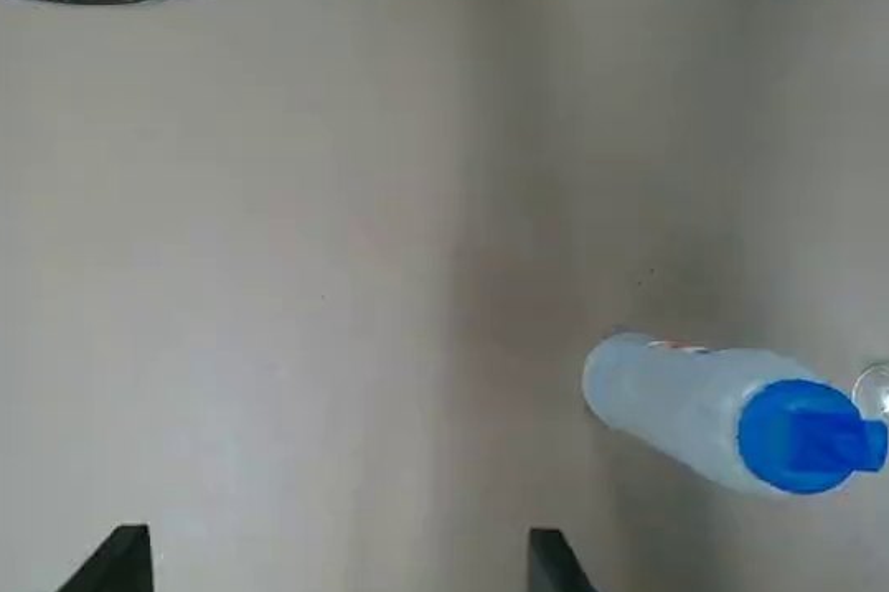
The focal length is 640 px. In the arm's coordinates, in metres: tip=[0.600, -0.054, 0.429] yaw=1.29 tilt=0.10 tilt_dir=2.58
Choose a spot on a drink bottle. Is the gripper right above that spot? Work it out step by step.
Drink bottle: pixel (723, 413)
Where the gripper would land: (363, 373)
Offset right in the picture ≈ 0.216 m
Offset up in the picture ≈ -0.005 m
Picture right, in the arm's axes = (cos(yaw), sin(yaw)) = (cos(1.29), sin(1.29)) = (0.277, 0.961)
Picture up, in the arm's axes = (-sin(yaw), cos(yaw)) = (-0.961, 0.277)
Move = offset right × picture right + offset up × picture up = 0.216 × (0.277, 0.961) + (-0.005) × (-0.961, 0.277) = (0.065, 0.206) m
Goal = tip + move = (0.600, -0.054) + (0.065, 0.206) = (0.665, 0.152) m
Distance to move = √(0.065² + 0.206²) = 0.216 m
Lined up (within 0.02 m)? 0.216 ≥ 0.02, so no
